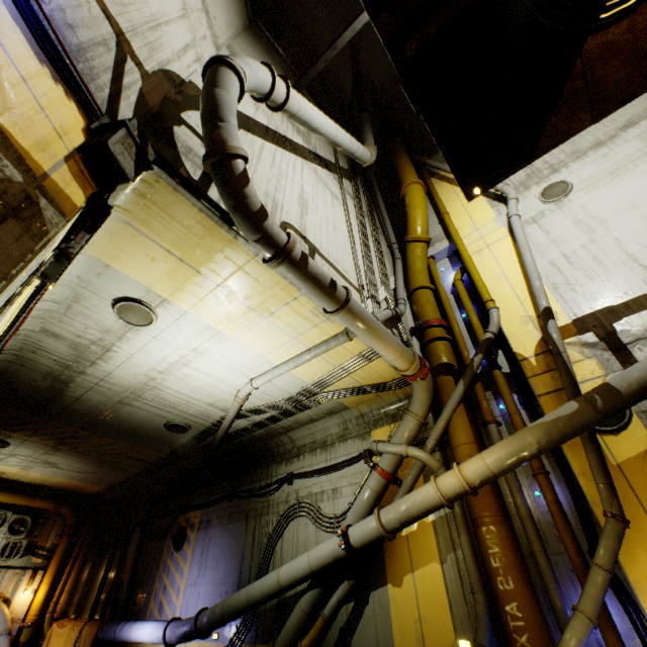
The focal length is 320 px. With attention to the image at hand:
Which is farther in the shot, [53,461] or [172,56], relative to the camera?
[53,461]

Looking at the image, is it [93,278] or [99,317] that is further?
[99,317]

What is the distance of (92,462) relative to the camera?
13.0 m

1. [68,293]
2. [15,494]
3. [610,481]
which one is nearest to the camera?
[610,481]

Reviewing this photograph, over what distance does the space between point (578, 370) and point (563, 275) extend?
8.47 feet

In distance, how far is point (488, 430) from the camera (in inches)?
292

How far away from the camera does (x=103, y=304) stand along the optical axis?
646 centimetres

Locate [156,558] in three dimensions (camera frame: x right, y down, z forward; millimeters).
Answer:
(-6687, 9394, 12930)

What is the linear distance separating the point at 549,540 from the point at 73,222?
9.02m

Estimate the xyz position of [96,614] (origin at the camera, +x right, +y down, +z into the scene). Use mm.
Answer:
(-9575, 12262, 13648)

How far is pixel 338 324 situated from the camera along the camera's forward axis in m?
6.96

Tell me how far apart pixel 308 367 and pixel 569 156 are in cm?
1009

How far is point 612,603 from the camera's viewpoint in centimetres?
525

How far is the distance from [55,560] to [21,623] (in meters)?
2.03

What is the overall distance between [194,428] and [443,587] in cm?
813

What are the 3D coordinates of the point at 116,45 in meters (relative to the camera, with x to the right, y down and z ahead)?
(-2.56, -3.44, 4.01)

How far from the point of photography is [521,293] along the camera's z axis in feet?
28.0

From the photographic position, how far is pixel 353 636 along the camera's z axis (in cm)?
701

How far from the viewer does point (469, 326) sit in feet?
31.4

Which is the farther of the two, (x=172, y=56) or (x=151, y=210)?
(x=172, y=56)

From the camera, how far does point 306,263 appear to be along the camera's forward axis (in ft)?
17.1

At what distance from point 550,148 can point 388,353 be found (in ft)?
14.7

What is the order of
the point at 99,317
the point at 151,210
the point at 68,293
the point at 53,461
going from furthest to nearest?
1. the point at 53,461
2. the point at 99,317
3. the point at 68,293
4. the point at 151,210
